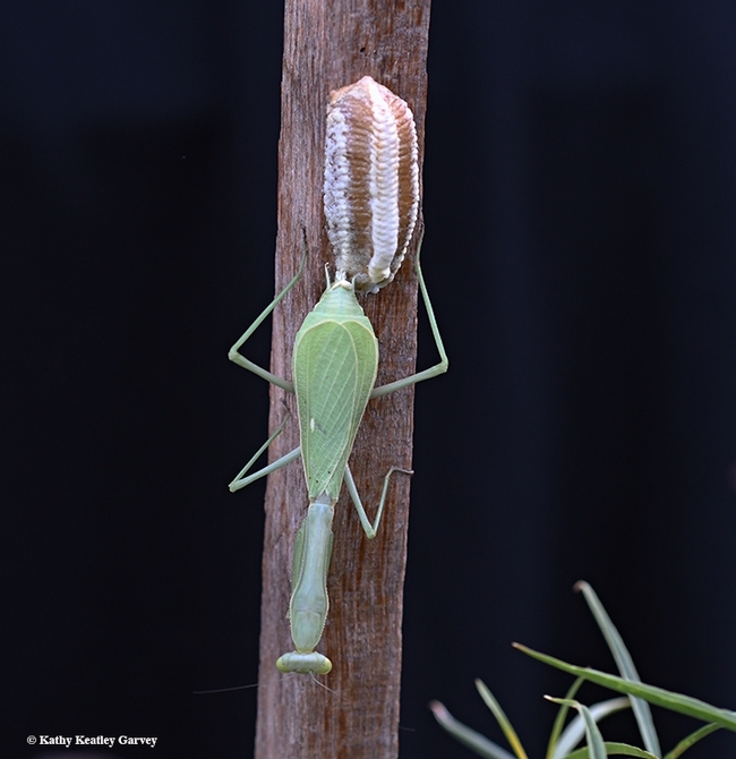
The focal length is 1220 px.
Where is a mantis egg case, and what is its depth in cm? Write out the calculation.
Pixel: (369, 182)
Endpoints: (367, 76), (371, 291)
Span in the image = sqrt((371 - 367)^2 + (291 - 76)^2) = 215 px
Real span ≈ 3.1 cm
Depth = focal length * real span / span in the image = 1220 * 3.1 / 215 = 17.6 cm
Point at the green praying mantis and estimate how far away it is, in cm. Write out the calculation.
Pixel: (327, 441)
Endpoints: (300, 672), (344, 278)
Span in the image = sqrt((344 - 300)^2 + (672 - 278)^2) = 396 px
Real span ≈ 6.1 cm
Depth = focal length * real span / span in the image = 1220 * 6.1 / 396 = 18.8 cm
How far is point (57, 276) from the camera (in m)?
0.268
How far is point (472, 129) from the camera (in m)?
0.277
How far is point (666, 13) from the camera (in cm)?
27.6
